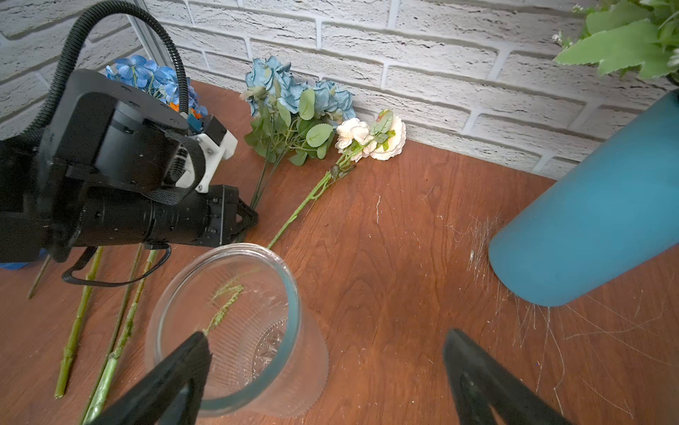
Input: If a person described the blue vase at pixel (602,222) as being to the left of the leaf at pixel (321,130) here, did they get it right? Format: JSON
Output: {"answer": "no"}
Input: Suppose two grippers wait at opposite side edges of the image. Which one, left or right, has the shorter reach to the blue vase? Format: JSON
Output: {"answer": "right"}
